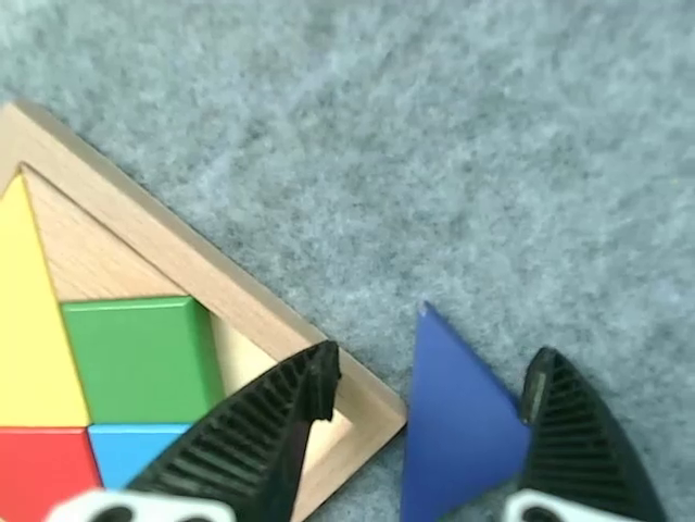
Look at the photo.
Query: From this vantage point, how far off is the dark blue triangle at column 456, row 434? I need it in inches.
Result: 5 in
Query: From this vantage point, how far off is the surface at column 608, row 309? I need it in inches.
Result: 4 in
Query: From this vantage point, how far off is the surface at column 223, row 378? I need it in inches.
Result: 5 in
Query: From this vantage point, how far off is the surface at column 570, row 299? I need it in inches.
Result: 4 in
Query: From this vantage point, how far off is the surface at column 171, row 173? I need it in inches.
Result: 4 in
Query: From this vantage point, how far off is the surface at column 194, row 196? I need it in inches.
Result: 4 in
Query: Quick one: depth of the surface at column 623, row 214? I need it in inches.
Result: 4 in
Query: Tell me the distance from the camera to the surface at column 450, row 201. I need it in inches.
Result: 4 in
